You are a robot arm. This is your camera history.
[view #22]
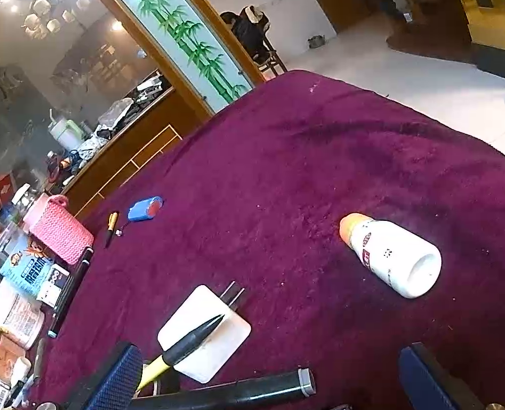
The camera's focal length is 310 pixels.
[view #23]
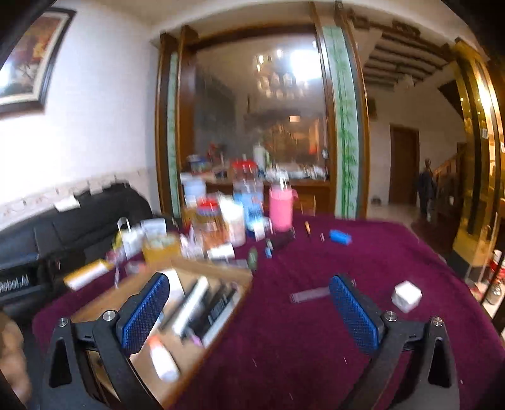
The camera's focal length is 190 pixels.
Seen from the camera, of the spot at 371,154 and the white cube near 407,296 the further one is the spot at 371,154.
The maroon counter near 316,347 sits eight inches from the camera.
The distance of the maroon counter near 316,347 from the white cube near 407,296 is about seven inches.
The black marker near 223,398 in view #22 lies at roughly five inches from the camera.
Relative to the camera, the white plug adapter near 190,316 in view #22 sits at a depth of seven inches.
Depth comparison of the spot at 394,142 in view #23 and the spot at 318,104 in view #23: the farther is the spot at 394,142 in view #23.
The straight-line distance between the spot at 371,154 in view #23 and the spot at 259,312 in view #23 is one hundred eighty-seven inches.
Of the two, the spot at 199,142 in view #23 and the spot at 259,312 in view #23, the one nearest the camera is the spot at 259,312 in view #23.
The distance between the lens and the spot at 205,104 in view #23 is fifty-nine inches.
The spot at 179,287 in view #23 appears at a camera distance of twelve inches.
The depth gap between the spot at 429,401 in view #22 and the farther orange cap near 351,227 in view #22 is four inches.
